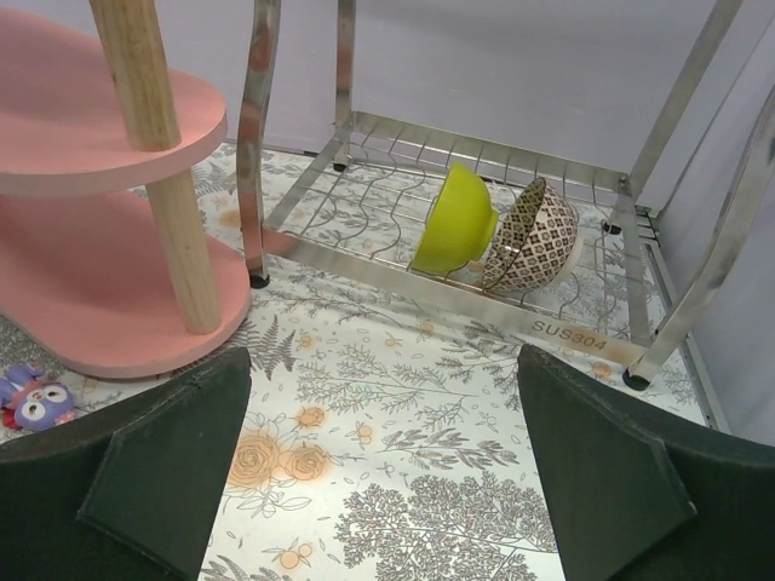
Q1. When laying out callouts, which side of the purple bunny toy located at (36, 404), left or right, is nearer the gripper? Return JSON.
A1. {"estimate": "right"}

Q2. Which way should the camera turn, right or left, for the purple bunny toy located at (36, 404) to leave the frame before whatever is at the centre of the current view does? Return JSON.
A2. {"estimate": "right"}

